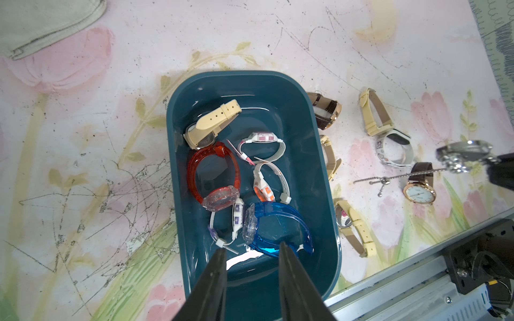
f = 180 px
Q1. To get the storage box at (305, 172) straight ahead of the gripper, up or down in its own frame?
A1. down

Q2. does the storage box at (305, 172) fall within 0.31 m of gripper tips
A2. yes

